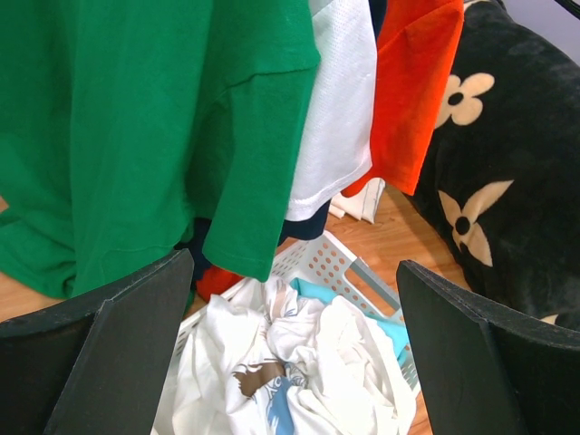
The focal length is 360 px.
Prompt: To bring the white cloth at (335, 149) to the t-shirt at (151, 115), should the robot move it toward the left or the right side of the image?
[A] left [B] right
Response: [A]

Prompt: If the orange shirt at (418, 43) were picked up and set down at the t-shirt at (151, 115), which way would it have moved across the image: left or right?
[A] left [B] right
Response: [A]

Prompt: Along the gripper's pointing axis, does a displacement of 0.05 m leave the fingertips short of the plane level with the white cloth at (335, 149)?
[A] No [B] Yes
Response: [B]

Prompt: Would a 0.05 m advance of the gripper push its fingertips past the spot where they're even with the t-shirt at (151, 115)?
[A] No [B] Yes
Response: [A]

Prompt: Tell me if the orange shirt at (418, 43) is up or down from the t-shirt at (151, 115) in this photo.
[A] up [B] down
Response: [A]

